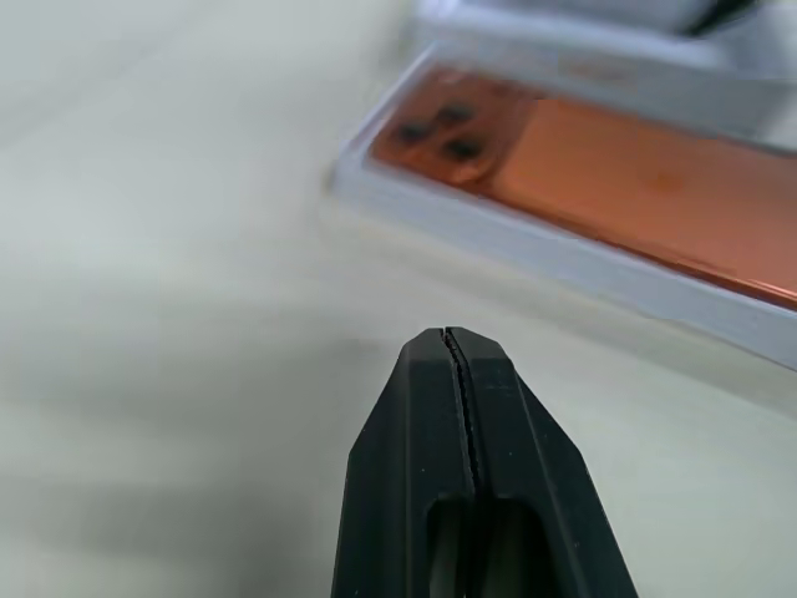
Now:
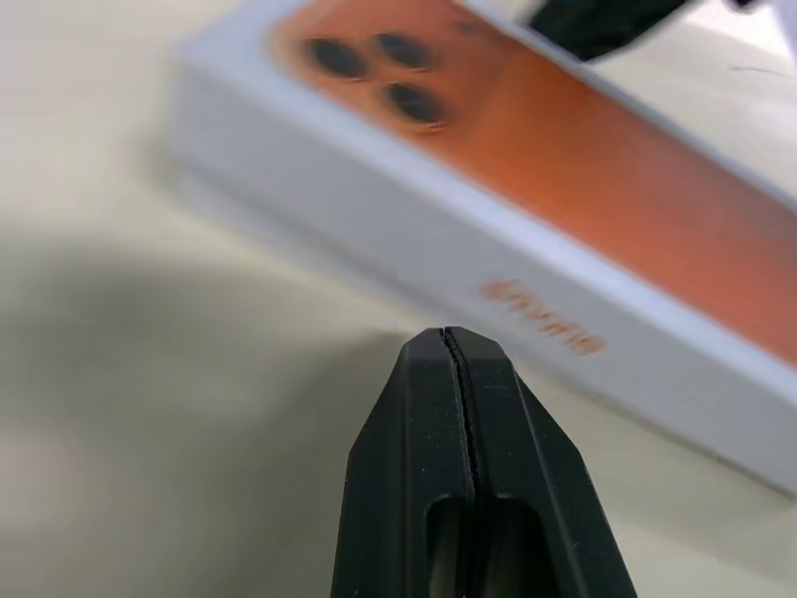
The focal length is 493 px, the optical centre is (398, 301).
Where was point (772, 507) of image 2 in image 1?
out of view
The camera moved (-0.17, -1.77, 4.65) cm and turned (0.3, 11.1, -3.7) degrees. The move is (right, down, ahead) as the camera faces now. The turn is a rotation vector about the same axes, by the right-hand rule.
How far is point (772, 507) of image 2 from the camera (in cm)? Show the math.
In image 1: out of view, so can't triangulate
Depth by eye: about 12.5 cm
